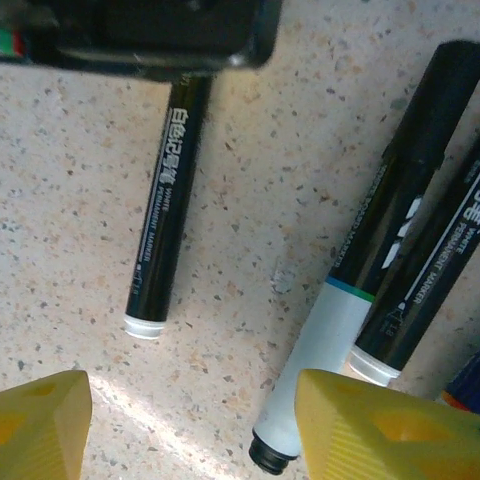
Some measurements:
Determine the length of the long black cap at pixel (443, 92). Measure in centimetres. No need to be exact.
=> Best guess, 4 cm.
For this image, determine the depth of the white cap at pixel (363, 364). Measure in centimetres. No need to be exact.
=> It's about 12 cm away.
